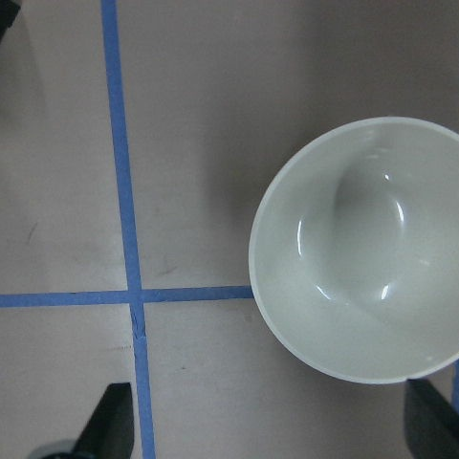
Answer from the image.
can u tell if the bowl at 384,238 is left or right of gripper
right

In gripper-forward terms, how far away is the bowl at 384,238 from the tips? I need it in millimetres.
162

